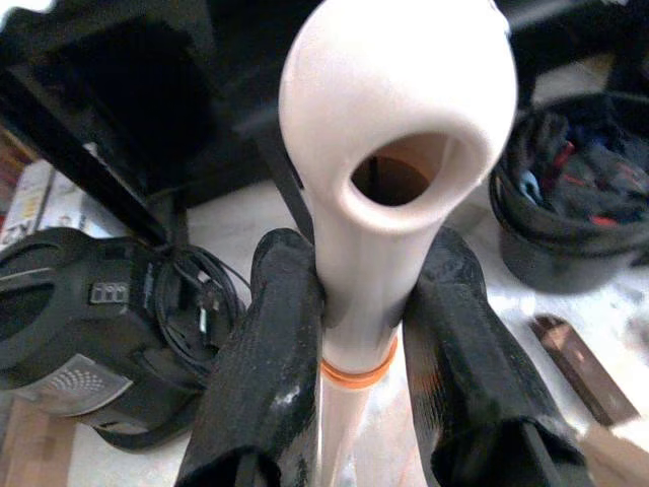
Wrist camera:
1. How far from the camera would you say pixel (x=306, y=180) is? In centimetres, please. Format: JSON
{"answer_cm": 6.2}
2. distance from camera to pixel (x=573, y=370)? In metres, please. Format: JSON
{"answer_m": 0.688}
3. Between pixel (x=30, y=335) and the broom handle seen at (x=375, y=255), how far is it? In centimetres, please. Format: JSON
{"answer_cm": 61.4}
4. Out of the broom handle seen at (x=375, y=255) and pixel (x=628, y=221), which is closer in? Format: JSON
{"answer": "broom handle seen at (x=375, y=255)"}
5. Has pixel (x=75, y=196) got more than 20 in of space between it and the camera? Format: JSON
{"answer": true}
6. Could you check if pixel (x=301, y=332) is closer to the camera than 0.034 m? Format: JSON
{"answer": false}
